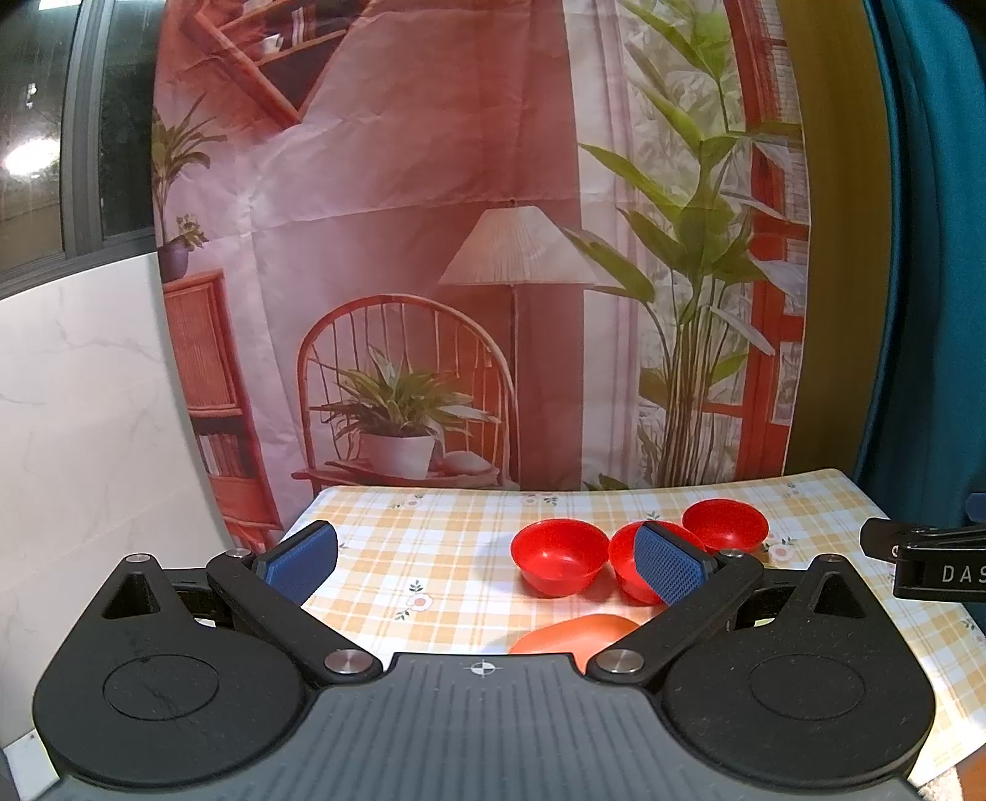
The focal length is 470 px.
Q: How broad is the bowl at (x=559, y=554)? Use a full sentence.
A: From the image, the width of the bowl at (x=559, y=554) is estimated at 0.105 metres.
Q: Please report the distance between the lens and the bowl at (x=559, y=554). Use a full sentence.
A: Measured from the camera, the bowl at (x=559, y=554) is 0.527 metres away.
